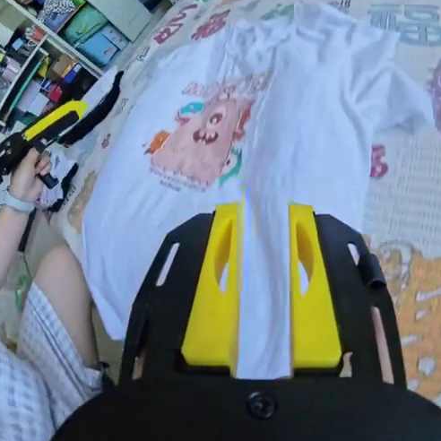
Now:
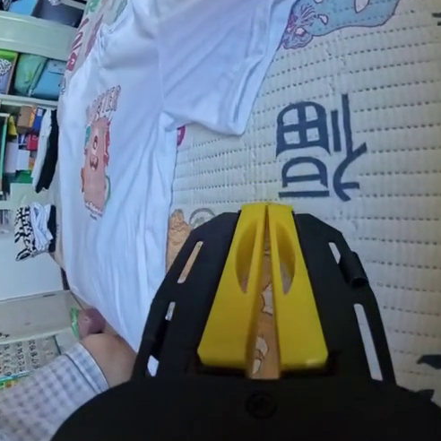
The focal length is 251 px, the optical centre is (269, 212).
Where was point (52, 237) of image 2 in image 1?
[62, 196]
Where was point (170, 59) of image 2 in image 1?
[373, 99]
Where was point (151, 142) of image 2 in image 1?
[338, 160]
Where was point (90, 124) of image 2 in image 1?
[205, 100]
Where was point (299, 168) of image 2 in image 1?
out of view
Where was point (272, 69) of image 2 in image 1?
out of view
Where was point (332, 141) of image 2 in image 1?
out of view
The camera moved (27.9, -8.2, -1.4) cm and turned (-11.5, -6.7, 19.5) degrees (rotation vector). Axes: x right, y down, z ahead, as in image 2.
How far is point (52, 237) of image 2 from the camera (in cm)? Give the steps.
Match in image 1: (62, 196)
Lens distortion: too large to triangulate
Depth by eye ≈ 90.9 cm
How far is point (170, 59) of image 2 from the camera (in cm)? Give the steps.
Match in image 1: (373, 99)
Lens distortion: too large to triangulate
Depth by eye ≈ 32.4 cm
